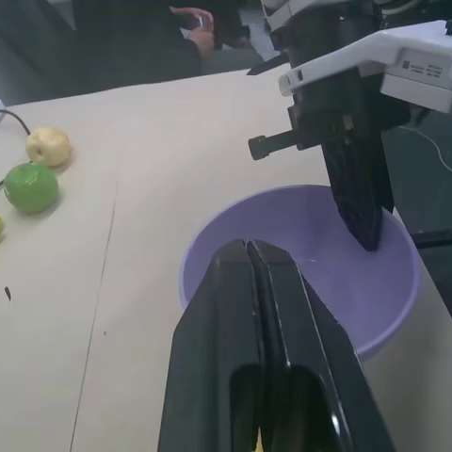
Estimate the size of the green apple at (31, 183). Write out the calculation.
True size: about 6.9 cm
Endpoints: (31, 163), (31, 213)
Size in pixels = 213 - 163 = 50 px
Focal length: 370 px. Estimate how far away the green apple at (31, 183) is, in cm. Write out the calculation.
Distance from the camera = focal length * true size / size in pixels = 370 * 6.9 / 50 = 51.1 cm
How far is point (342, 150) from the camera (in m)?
0.208
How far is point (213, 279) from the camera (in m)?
0.072
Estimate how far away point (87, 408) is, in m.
0.326
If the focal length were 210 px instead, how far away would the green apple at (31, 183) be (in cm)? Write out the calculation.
Distance from the camera = focal length * true size / size in pixels = 210 * 6.9 / 50 = 29.0 cm
